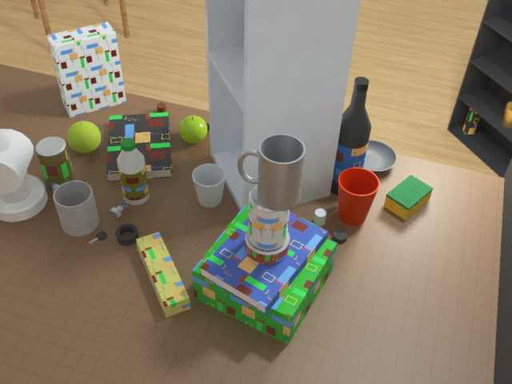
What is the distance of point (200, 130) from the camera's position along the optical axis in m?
1.500

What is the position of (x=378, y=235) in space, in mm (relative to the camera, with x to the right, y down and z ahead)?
(273, 97, 1331)

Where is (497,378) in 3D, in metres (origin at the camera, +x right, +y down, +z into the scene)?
(0.430, 0.332, 1.068)

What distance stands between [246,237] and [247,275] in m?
0.073

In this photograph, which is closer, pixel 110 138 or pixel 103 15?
pixel 110 138

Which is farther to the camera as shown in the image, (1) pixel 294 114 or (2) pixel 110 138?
(2) pixel 110 138

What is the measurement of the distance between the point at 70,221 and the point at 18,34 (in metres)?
2.191

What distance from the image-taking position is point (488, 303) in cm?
120.8

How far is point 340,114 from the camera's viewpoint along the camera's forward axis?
1.246m

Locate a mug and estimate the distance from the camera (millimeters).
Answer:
[275, 175], 962 millimeters

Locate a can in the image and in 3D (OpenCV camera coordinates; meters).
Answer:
[54,162], at (-0.447, -0.067, 1.331)

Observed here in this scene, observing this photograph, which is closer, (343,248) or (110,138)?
(343,248)

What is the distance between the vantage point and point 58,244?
1.291 m

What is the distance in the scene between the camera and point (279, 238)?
1081 mm

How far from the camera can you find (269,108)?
45.60 inches

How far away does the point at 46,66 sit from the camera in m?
2.903

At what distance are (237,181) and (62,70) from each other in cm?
52.8

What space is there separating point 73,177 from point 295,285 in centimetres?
61.4

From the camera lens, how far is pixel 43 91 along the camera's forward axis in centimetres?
168.4
